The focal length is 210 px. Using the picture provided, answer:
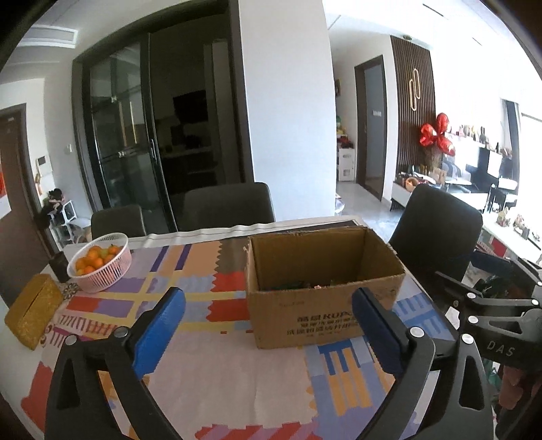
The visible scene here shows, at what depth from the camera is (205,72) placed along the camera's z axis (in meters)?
1.205

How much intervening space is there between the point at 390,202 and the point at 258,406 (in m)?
2.749

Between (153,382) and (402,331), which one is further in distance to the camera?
(153,382)

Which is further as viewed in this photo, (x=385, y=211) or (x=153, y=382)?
(x=385, y=211)

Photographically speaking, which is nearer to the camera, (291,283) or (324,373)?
(324,373)

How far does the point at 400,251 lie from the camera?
2.560ft

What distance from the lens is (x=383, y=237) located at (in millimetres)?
1882

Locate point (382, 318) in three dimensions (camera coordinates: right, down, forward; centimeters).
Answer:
(5.1, 4.0, 7.8)

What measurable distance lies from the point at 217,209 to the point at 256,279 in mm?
503

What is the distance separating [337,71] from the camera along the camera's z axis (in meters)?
3.021

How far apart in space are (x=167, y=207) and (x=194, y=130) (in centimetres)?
71.1

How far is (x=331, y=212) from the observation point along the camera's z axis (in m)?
1.571

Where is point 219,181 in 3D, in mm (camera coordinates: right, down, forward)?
(-414, -410, 1672)

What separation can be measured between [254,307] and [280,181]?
124.9 cm

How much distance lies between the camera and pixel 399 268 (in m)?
0.264

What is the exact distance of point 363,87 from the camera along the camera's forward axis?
258.2cm

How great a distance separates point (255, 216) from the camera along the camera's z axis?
2.714 feet

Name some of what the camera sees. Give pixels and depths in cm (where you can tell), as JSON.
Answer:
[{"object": "patterned tablecloth", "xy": [236, 372], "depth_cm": 28.2}, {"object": "open cardboard box", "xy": [322, 314], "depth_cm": 27.0}, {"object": "gold tissue box", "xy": [32, 313]}]
